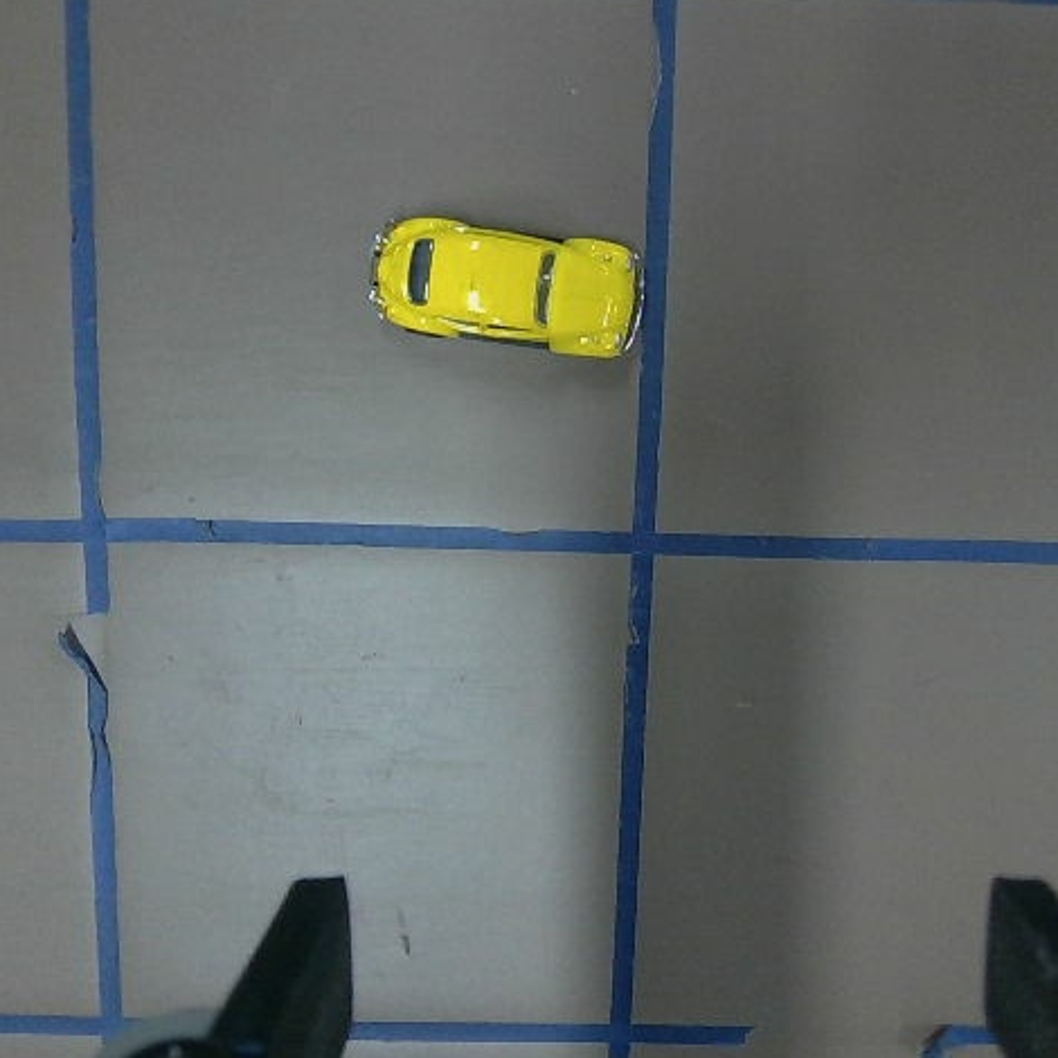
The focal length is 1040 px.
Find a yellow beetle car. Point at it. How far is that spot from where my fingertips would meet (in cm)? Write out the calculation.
Where the fingertips would meet: at (661, 905), depth ≈ 16.0 cm
Yellow beetle car: at (446, 278), depth ≈ 41.8 cm
Forward = object depth - fingertip depth = 41.8 - 16.0 = 25.8 cm
Right of the fingertips ≈ -6.6 cm
Down from the fingertips ≈ -15.9 cm
Distance = sqrt(forward^2 + right^2 + down^2) = sqrt(25.8^2 + (-6.6)^2 + (-15.9)^2) = 31.0 cm
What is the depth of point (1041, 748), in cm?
48.8
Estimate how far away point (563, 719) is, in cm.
47.9
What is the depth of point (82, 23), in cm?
42.7
